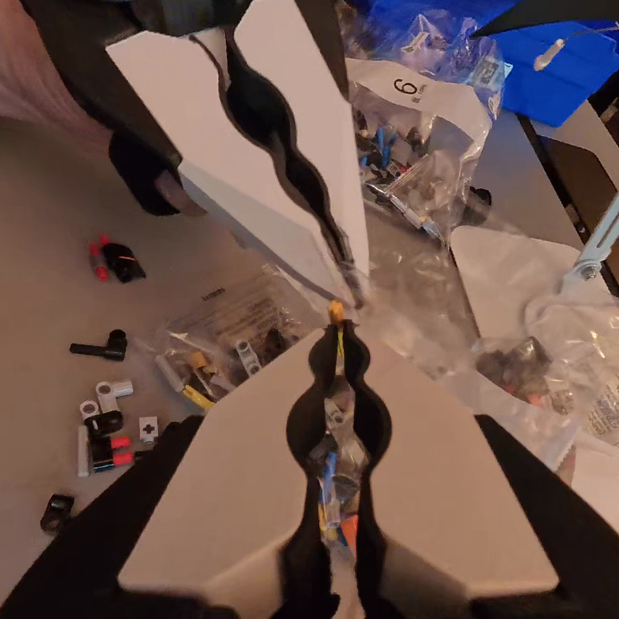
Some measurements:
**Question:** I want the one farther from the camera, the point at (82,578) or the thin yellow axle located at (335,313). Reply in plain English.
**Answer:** When the point at (82,578) and the thin yellow axle located at (335,313) are compared by camera distance, the farther is the thin yellow axle located at (335,313).

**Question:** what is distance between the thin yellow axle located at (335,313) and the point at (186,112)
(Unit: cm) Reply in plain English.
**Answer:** Measured point to point, the thin yellow axle located at (335,313) and the point at (186,112) are 7.3 cm apart.

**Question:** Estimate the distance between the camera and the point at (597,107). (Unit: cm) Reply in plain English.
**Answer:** The point at (597,107) is at a depth of 227.3 cm.

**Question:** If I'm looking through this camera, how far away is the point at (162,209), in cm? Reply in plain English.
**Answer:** The photo places the point at (162,209) at a depth of 19.8 cm.

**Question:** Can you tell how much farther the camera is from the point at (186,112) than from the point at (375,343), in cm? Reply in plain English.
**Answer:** Along the depth axis, the point at (186,112) lies beyond the point at (375,343) by 2.9 cm.

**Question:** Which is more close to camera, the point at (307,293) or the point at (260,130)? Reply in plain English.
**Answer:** The point at (307,293) and the point at (260,130) differ in depth, and the closer of them is the point at (260,130).

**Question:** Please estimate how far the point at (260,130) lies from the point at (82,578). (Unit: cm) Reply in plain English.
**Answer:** Straight-line distance, the point at (260,130) to the point at (82,578): 15.3 cm.

